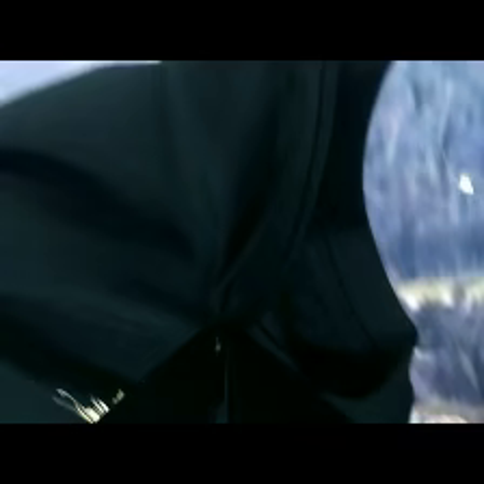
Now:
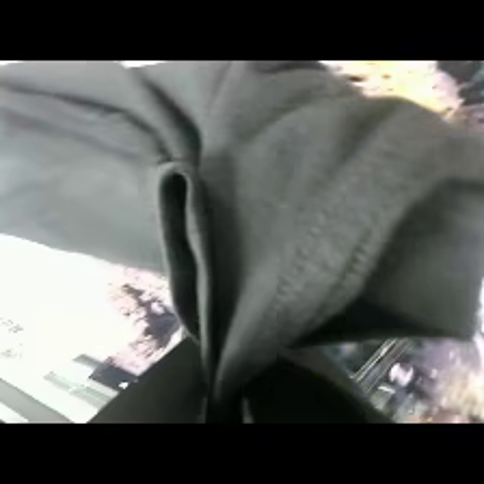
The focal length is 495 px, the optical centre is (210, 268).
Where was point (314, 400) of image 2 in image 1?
on the gripper
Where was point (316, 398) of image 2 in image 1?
on the gripper
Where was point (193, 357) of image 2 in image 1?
on the gripper
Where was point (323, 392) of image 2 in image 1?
on the gripper
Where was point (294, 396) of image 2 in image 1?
on the gripper
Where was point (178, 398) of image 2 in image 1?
on the gripper
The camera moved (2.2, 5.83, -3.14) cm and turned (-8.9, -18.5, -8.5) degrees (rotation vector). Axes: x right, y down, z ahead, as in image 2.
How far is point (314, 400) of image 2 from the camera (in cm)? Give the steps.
Match in image 1: it moves with the camera, so can't triangulate
Depth by eye ≈ 10.9 cm
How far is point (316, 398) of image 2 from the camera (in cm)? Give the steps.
Match in image 1: it moves with the camera, so can't triangulate
Depth by eye ≈ 11.0 cm
